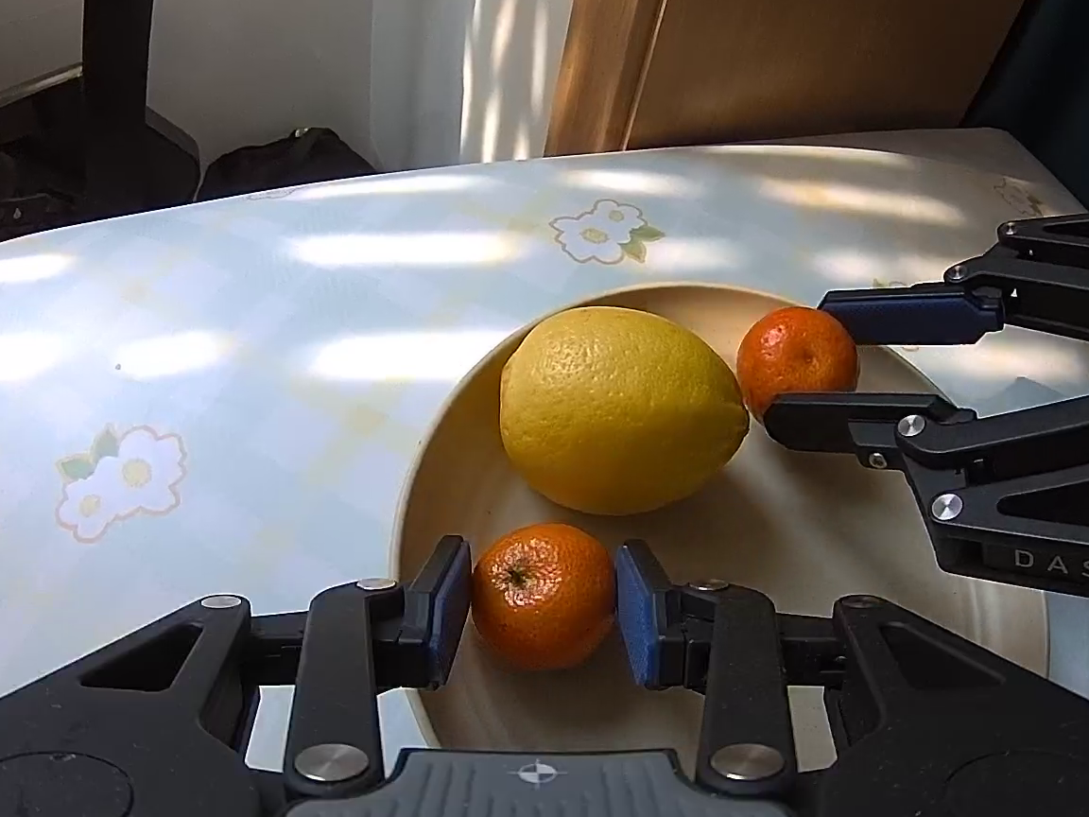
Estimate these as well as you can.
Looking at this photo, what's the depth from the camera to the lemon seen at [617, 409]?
166mm
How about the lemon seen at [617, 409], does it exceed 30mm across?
yes
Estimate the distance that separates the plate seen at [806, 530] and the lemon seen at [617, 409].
84mm
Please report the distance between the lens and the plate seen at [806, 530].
205mm
